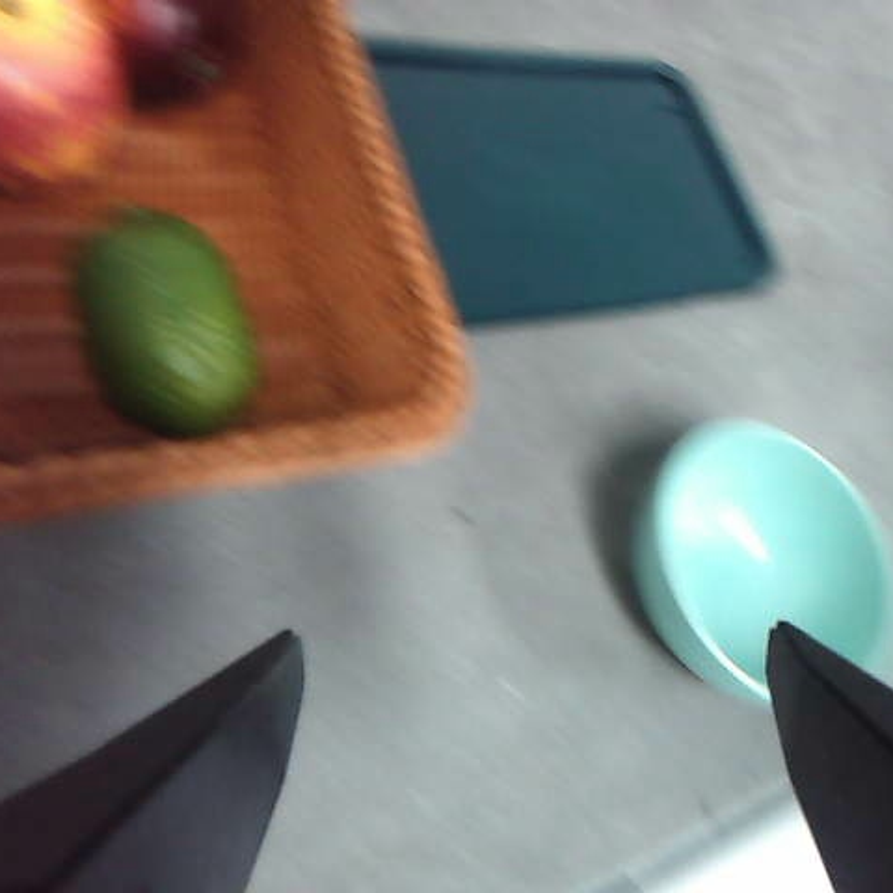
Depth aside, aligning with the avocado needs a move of 11.8 centimetres left and 0.6 centimetres up.
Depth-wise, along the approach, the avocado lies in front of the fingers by 15.8 centimetres.
